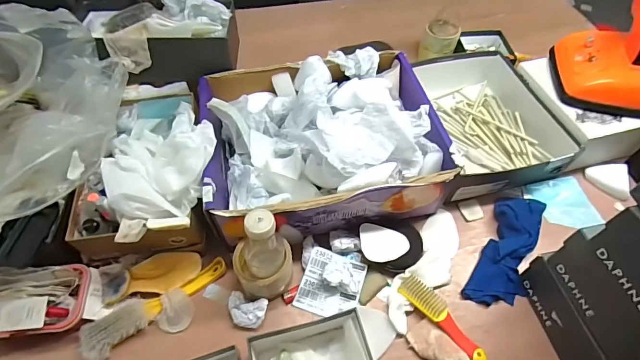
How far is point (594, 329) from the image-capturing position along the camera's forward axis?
1.605 feet

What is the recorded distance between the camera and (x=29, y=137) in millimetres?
533

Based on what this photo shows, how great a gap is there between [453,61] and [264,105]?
44.6 centimetres

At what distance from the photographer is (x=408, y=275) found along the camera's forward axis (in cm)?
61.2

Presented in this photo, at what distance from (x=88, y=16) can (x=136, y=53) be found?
0.182 m

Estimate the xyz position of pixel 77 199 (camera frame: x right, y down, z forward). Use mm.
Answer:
(-377, 30, 579)

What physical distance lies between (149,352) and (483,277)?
548 mm

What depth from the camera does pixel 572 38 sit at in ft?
2.447

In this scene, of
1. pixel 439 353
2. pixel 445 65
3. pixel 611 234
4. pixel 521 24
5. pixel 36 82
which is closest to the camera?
pixel 611 234

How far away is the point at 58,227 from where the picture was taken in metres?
0.562

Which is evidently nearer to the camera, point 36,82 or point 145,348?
point 145,348

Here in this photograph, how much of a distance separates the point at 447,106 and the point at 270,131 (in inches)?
16.22

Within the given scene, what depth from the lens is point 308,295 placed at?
61.0 cm

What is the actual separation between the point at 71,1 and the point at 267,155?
523mm

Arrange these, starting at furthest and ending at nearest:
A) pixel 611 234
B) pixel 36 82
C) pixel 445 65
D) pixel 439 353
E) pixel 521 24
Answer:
1. pixel 521 24
2. pixel 445 65
3. pixel 36 82
4. pixel 439 353
5. pixel 611 234

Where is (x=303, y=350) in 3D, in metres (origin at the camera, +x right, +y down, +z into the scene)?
(-0.025, 0.253, 0.553)

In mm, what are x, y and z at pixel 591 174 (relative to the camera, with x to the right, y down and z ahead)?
(542, -10, 743)

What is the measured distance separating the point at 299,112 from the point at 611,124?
0.571 m

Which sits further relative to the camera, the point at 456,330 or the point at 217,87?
the point at 217,87

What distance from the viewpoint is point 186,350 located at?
1.870 feet

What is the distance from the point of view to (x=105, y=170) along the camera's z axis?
548 millimetres

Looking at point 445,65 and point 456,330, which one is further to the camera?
point 445,65

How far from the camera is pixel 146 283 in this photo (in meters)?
0.607
